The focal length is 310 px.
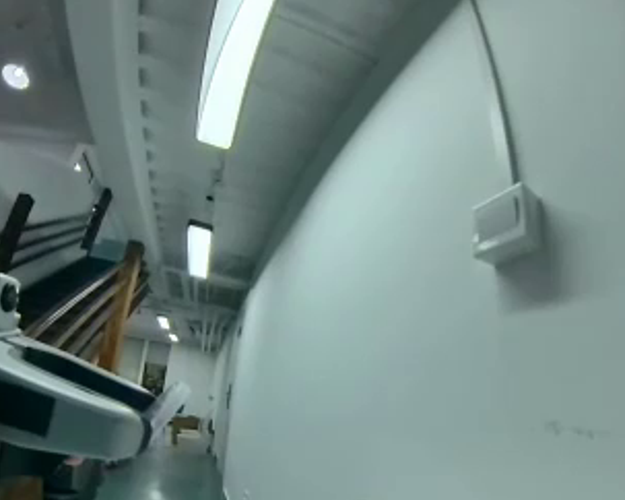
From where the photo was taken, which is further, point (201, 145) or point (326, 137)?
point (201, 145)

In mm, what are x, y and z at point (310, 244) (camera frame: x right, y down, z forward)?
(-11, -26, 1520)

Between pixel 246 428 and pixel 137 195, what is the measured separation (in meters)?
1.99

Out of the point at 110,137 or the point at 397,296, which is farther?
the point at 110,137

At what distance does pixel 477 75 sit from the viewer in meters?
0.61

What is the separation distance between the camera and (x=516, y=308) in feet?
1.15

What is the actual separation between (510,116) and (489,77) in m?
0.14

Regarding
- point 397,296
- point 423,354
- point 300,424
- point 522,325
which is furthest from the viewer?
point 300,424

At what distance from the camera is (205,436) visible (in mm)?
4049

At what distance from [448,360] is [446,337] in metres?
0.04

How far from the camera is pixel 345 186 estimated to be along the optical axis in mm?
1257

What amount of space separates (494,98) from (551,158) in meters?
0.22

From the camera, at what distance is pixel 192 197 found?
9.154ft

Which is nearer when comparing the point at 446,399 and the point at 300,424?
the point at 446,399

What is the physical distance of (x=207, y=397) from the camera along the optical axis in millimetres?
4178

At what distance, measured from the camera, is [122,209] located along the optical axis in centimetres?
264.0

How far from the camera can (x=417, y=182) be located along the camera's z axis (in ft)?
2.36

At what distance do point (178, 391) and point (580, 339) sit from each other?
0.38 metres

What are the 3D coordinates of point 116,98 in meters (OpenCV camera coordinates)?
(-1.040, -0.861, 1.596)

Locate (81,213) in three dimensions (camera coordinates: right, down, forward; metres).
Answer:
(-3.459, -0.729, 4.406)

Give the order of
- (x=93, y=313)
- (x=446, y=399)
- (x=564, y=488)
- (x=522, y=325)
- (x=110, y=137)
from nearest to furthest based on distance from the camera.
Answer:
(x=564, y=488) < (x=522, y=325) < (x=446, y=399) < (x=110, y=137) < (x=93, y=313)

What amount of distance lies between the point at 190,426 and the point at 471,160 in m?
4.88

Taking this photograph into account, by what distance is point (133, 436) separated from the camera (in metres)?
0.12
